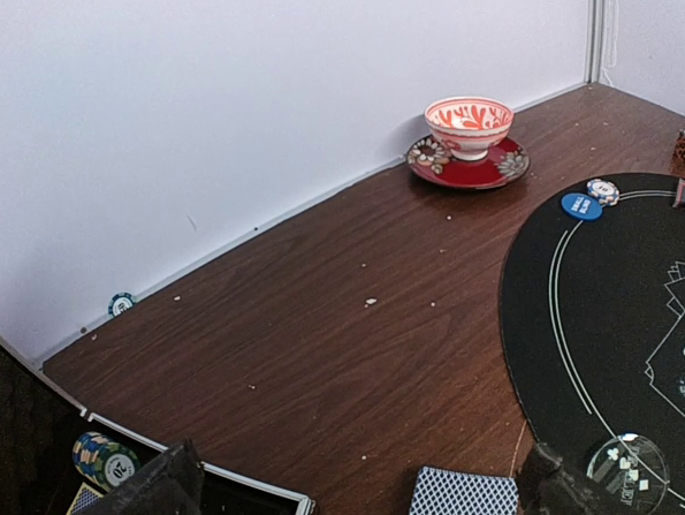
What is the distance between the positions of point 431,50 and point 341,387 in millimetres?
452

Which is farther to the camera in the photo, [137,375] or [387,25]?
[387,25]

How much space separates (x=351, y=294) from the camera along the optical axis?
0.354 metres

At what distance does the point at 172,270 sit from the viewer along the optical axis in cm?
44.1

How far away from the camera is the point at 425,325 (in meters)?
0.313

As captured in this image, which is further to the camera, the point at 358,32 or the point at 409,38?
the point at 409,38

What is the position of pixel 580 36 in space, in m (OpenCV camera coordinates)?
(0.501, -0.477, 0.626)

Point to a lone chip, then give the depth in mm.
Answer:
[121,304], 412 mm

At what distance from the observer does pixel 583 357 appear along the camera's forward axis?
0.253m

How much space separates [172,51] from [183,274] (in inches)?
9.77

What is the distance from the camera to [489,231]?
383 millimetres

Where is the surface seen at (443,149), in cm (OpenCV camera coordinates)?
(13.7, -14.8, 50.1)

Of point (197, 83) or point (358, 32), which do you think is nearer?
point (197, 83)

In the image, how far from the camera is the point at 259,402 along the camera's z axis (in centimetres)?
28.7

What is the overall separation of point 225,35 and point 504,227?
35.6cm

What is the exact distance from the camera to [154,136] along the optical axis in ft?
1.192

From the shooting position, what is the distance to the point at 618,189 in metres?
0.390

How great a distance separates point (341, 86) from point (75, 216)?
343mm
